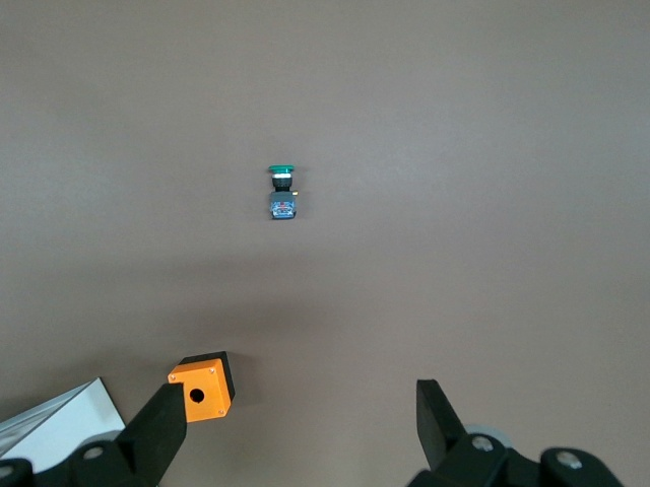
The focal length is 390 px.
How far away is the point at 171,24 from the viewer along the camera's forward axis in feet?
1.874

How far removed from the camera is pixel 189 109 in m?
0.586

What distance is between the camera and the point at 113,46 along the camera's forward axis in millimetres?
575

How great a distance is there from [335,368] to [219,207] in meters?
0.316

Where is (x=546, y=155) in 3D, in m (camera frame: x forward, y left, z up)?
(0.593, -0.334, 0.136)

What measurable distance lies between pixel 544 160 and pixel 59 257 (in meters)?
0.769

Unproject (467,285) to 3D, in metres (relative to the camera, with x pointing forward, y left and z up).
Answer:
(0.619, -0.221, -0.064)

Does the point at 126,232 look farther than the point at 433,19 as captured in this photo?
Yes

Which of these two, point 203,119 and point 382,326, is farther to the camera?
point 382,326

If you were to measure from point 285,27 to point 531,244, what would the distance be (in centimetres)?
49.6

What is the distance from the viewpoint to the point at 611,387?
0.638 m

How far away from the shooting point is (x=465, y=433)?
0.376 ft

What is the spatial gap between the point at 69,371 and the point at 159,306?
19.1 cm

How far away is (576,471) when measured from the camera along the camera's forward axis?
91 mm

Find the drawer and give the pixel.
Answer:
(203, 388)

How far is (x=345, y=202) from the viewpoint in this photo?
1.979 ft

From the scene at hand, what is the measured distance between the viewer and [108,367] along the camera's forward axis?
63.8 cm
